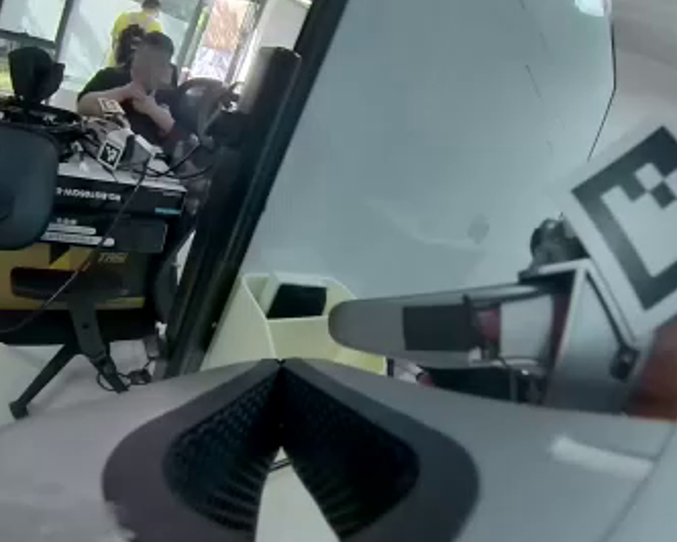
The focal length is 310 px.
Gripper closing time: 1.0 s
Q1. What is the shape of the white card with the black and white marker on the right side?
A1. Square

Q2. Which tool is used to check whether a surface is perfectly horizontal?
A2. A spirit level

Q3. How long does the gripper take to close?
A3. 1.0 s

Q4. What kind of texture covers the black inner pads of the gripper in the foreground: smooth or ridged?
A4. Ridged

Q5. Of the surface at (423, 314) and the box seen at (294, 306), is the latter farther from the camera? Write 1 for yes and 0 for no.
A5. 1

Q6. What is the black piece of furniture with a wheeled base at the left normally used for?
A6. Sitting

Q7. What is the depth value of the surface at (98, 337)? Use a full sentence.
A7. The estimated depth of the surface at (98, 337) from the camera is 60.4 centimetres.

